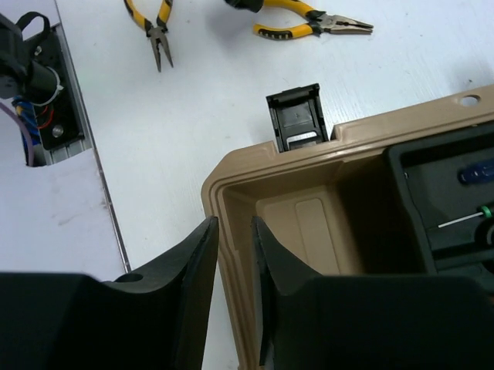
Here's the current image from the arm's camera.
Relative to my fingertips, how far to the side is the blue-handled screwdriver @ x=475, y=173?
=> 20.3 centimetres right.
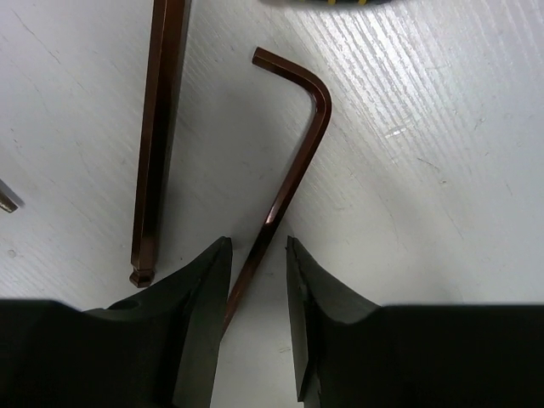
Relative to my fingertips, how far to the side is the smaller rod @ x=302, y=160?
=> 1.8 centimetres right.
